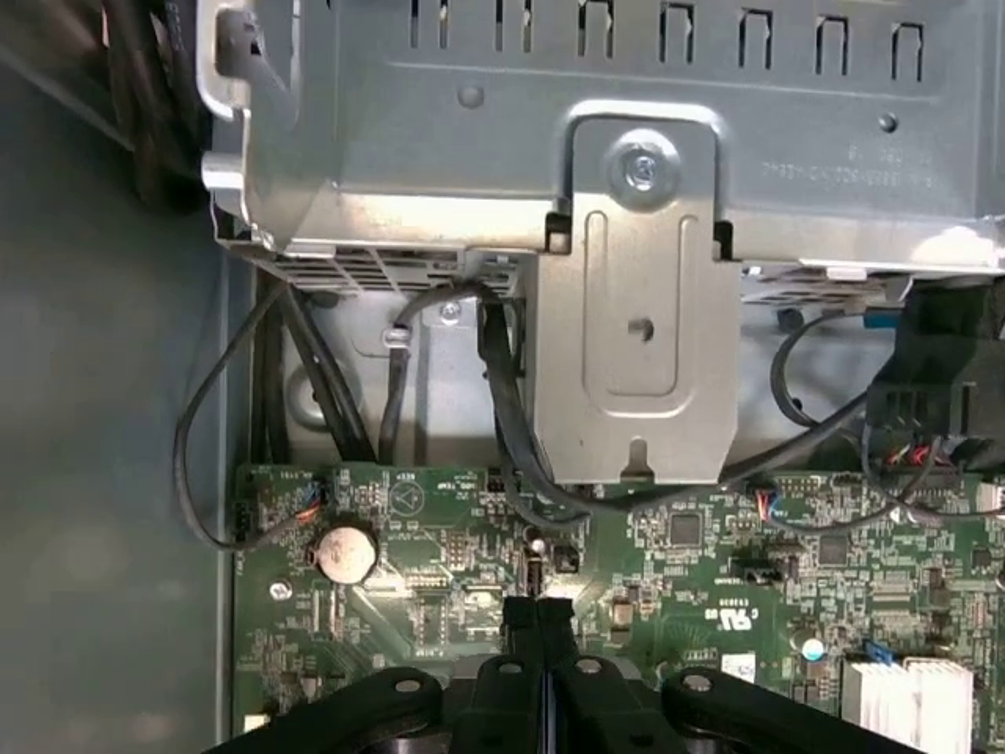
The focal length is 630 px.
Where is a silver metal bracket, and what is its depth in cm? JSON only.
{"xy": [633, 369], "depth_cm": 14.4}
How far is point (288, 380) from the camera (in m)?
0.234
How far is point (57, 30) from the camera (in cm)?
11.6
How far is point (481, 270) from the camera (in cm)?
17.2
